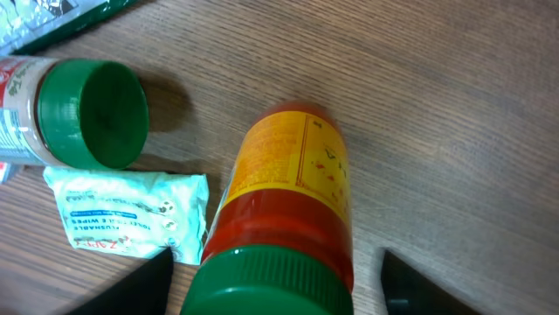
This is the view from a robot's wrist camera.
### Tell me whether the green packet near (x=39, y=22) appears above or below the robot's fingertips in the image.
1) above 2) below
1

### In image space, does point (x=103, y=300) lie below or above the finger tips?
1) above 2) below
2

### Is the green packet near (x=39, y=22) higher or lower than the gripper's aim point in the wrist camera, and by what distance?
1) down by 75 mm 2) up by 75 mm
2

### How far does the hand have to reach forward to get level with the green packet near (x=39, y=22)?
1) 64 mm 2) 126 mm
2

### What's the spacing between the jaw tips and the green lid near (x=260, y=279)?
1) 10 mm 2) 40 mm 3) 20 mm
3

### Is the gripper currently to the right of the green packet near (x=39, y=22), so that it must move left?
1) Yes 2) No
1

